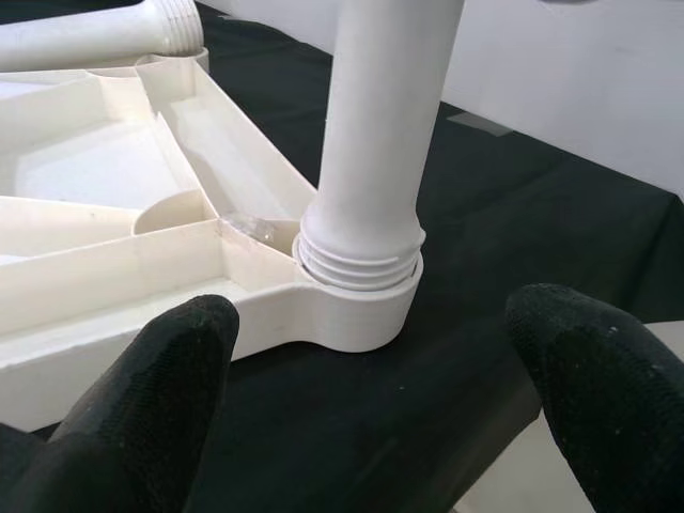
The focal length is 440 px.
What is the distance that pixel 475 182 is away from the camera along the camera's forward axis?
332 millimetres

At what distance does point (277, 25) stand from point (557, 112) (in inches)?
16.85

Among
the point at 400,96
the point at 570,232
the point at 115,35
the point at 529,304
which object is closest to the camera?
the point at 529,304

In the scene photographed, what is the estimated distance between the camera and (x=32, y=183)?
259 millimetres

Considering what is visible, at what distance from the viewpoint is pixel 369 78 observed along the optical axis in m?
0.129

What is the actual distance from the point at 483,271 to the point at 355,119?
0.139m

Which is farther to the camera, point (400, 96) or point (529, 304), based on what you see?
point (400, 96)

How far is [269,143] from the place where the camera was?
26.0cm

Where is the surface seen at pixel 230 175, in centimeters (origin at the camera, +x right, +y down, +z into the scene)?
(-7.9, -5.3, 29.4)

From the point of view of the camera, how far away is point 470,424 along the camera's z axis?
0.173 m

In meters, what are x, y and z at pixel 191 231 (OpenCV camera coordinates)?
(-0.065, -0.010, 0.181)

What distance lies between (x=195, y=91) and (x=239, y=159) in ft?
0.413

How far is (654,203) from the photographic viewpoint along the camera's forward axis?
0.328 meters

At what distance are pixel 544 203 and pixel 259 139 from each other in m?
0.203

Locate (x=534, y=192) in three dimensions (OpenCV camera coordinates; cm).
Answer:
(13.8, -4.6, 32.7)

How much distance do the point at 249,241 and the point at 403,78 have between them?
89 mm

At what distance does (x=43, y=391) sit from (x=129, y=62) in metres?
0.318

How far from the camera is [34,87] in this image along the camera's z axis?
0.992ft

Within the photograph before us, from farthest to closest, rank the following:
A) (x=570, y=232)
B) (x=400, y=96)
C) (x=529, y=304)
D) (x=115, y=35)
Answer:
(x=115, y=35) → (x=570, y=232) → (x=400, y=96) → (x=529, y=304)

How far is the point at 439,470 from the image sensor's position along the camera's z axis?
0.526 feet

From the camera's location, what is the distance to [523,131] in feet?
1.300

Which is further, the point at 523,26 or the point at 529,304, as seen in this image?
the point at 523,26

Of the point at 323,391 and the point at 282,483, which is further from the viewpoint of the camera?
the point at 323,391
